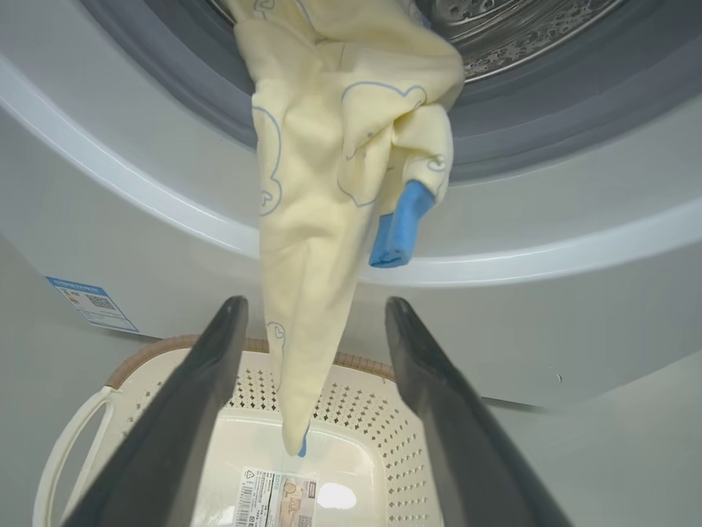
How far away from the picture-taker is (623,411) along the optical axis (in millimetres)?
481

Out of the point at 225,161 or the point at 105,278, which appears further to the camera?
the point at 105,278

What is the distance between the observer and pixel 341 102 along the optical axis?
180mm

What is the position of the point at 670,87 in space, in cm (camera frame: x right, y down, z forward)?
(13.2, -7.3, 15.2)

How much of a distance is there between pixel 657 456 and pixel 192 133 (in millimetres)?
610

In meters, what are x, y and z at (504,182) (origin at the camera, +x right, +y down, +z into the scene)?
(0.084, -0.045, 0.206)

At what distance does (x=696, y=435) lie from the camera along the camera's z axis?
1.564 ft

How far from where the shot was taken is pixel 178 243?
25.0 centimetres

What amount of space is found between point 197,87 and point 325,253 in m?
0.109

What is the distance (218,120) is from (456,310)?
0.688ft

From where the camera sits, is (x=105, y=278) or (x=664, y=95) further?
(x=105, y=278)

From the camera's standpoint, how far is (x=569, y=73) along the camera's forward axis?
0.186 meters

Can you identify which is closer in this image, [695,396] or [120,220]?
[120,220]

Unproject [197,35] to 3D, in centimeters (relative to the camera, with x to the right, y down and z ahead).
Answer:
(-7.8, -11.6, 17.1)

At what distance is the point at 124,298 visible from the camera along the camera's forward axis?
33.8cm

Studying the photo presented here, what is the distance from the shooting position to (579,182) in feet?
0.652

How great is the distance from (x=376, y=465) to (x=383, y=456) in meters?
0.017

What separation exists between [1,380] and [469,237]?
0.543 meters

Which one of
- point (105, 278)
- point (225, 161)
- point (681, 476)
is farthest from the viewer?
point (681, 476)

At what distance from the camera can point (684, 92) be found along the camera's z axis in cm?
15.1

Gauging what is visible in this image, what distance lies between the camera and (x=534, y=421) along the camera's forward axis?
454 mm

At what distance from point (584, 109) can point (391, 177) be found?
0.093 meters

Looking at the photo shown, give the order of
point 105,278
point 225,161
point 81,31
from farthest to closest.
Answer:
point 105,278 → point 225,161 → point 81,31
